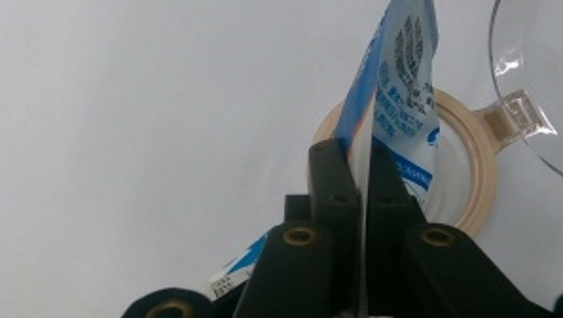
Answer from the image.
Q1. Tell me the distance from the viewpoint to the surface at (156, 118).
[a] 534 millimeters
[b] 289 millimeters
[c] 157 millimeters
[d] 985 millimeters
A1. b

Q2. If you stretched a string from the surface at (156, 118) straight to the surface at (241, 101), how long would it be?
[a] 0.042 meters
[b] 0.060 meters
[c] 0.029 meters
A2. b

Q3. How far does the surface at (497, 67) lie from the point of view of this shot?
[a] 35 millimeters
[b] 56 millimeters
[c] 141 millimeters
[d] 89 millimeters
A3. c

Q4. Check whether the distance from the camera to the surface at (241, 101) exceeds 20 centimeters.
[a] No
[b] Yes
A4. b

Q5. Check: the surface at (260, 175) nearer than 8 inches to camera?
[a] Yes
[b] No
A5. b

